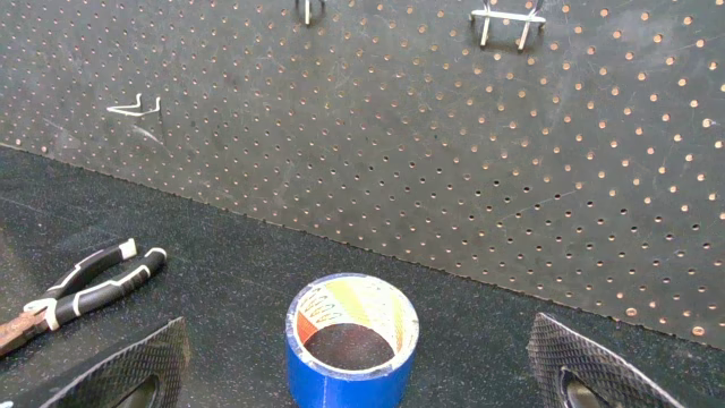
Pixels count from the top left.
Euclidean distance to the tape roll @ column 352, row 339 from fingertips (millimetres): 212
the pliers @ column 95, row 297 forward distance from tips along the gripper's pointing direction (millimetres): 145
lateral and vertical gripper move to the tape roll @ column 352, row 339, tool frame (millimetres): 9 to the left; 160 down
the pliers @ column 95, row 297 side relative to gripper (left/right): left
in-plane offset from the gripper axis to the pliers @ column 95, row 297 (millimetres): 212 to the left; 126 down
